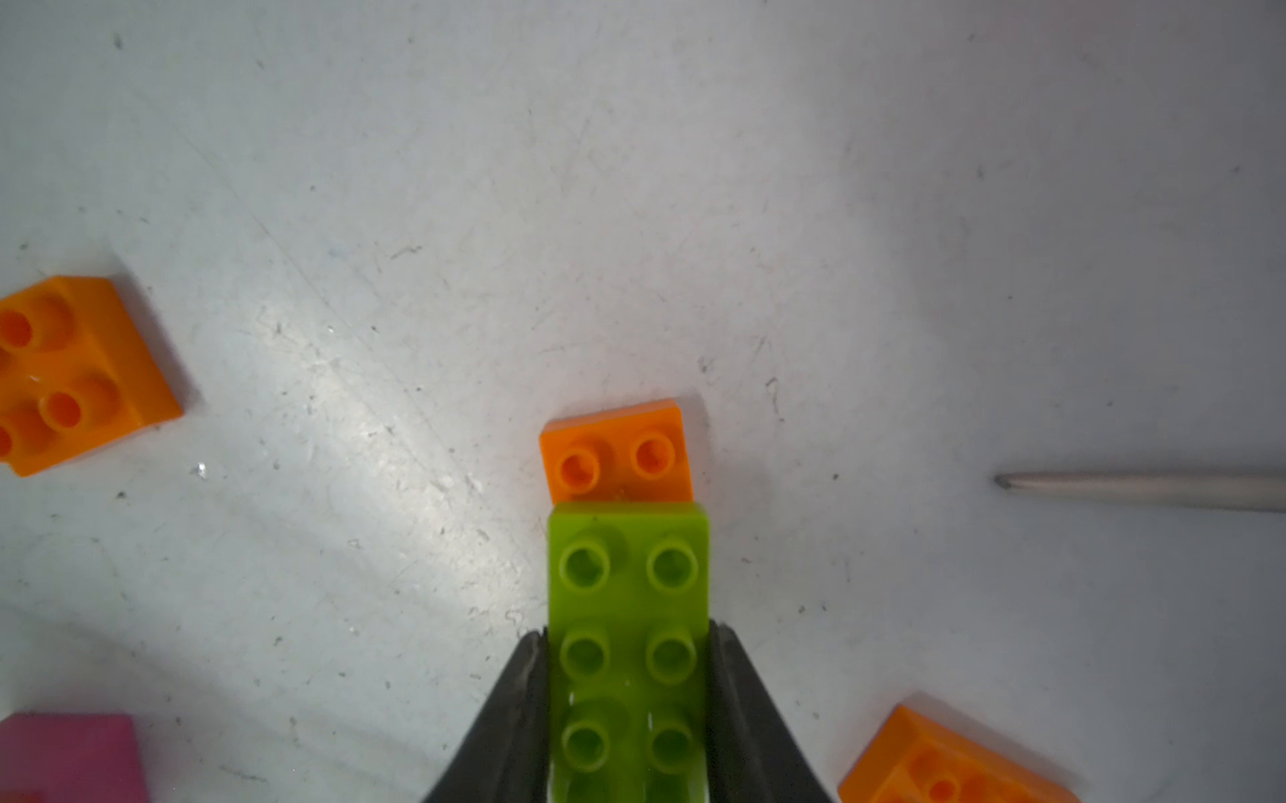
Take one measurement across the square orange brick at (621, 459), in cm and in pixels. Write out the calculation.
Actual span ≈ 3.1 cm
Edges: (546, 471), (685, 449)
Apparent span = √((685 - 546)² + (471 - 449)²) = 141 px
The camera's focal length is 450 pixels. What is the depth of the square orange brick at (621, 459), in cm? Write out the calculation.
Distance = focal length · actual span / apparent span = 450 · 3.1 / 141 = 9.9 cm
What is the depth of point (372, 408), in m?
0.10
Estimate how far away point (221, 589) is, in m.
0.11
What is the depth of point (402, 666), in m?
0.12
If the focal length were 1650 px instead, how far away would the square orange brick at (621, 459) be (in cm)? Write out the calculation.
Distance = focal length · actual span / apparent span = 1650 · 3.1 / 141 = 36.3 cm
